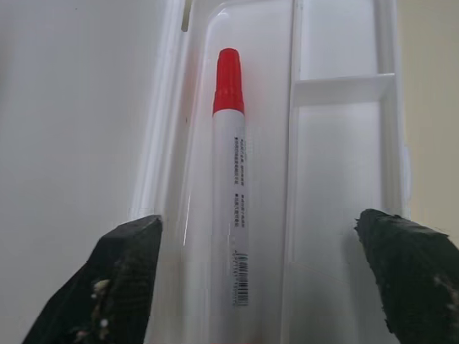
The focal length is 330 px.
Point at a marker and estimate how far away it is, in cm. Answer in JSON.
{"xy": [230, 302], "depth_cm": 12.3}
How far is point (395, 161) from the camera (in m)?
0.128
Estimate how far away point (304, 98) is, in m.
0.146
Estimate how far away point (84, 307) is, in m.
0.061
